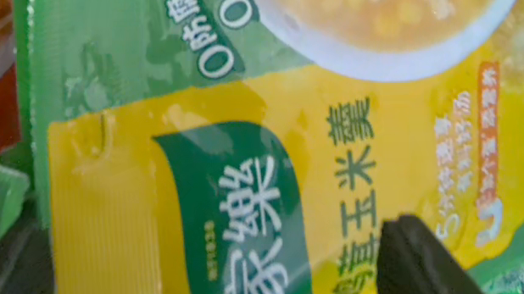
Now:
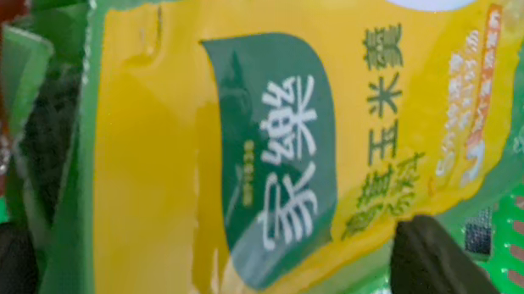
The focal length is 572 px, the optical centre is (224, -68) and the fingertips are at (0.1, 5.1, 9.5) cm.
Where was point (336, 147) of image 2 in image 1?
[304, 221]
